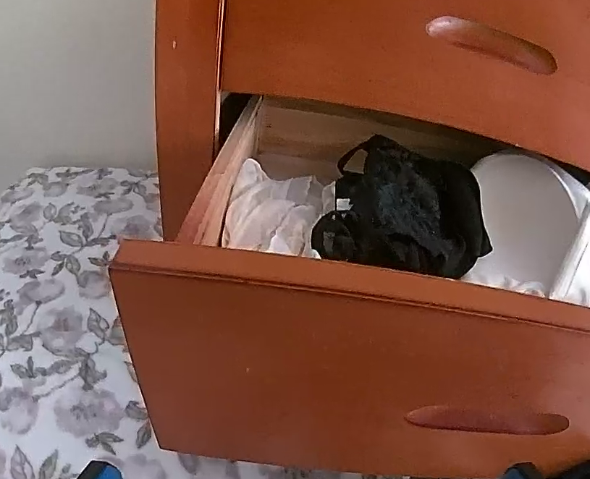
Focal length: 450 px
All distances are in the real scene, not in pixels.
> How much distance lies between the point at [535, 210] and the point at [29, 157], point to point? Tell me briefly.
The distance is about 0.869 meters.
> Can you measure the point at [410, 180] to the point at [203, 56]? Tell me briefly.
Somewhere around 0.180 meters.
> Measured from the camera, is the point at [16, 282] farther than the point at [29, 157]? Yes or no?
no
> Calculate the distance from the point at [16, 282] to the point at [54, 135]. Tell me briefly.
Around 0.357 meters, point to point.
